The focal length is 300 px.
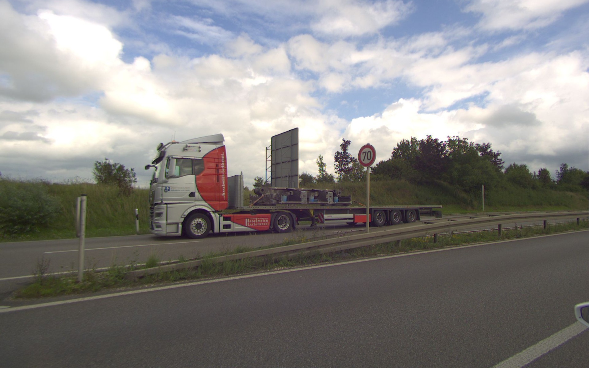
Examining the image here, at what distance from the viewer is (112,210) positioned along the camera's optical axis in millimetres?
16442

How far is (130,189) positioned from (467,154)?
38.9m

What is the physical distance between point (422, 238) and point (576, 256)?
3.46 meters

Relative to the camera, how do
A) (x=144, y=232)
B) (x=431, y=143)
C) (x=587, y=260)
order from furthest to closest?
1. (x=431, y=143)
2. (x=144, y=232)
3. (x=587, y=260)

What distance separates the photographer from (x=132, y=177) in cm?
2509

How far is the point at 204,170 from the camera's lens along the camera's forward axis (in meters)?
11.7

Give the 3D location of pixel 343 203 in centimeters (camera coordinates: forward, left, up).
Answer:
(1491, -229, -82)

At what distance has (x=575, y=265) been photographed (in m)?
6.34

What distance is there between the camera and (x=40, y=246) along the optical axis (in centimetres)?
908

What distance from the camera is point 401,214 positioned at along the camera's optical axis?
17436 mm

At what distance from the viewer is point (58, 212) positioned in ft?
49.1

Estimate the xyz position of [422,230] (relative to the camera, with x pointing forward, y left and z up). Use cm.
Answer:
(879, -365, -124)

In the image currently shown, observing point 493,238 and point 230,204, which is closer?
point 493,238

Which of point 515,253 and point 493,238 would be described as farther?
point 493,238

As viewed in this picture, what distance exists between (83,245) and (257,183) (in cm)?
619

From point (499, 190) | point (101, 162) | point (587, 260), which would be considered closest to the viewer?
point (587, 260)

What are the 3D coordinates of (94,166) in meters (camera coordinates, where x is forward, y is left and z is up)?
(23.16, 15.53, 1.41)

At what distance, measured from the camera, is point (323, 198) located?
1458 centimetres

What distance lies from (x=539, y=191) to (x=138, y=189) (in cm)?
7000

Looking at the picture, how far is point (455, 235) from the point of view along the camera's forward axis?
10.3 metres

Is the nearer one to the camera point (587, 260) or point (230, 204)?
point (587, 260)

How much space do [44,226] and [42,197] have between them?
1350 mm

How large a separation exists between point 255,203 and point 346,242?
5.73 metres
